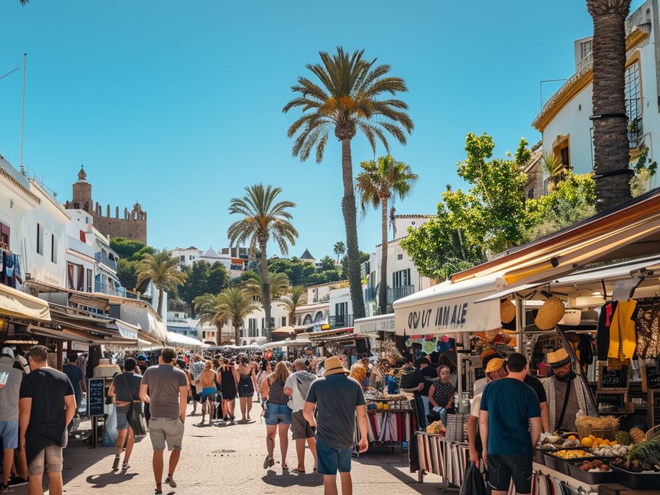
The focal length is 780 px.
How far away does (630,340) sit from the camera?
7.47 meters

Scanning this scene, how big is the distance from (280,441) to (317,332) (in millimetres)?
21275

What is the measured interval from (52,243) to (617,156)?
2643 cm

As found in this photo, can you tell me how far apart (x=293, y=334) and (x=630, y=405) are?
38.8m

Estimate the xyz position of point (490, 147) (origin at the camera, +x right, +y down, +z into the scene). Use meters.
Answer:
(4.47, -2.80, 22.11)

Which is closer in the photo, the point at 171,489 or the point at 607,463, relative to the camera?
the point at 607,463

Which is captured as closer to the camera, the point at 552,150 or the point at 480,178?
the point at 480,178

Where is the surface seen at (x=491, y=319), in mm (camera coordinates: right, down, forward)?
(1416, 633, 6938)

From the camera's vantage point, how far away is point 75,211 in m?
63.7

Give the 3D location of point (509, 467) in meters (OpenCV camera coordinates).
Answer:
(1.63, 2.01, 7.22)

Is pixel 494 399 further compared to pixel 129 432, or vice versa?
pixel 129 432

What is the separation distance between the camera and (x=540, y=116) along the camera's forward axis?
2952cm

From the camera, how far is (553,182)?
84.2ft

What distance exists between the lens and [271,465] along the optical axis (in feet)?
40.8

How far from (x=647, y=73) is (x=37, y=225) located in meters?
22.0

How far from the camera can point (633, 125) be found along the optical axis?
20246mm

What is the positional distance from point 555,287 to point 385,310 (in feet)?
119

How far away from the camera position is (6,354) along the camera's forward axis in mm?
9714

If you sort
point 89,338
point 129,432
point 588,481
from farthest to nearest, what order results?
point 89,338 > point 129,432 > point 588,481

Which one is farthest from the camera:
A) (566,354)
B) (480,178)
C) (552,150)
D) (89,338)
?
(552,150)

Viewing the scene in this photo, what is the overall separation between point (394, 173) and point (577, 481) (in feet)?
124

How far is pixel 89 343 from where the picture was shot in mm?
18070

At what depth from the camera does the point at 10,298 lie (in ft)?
28.9
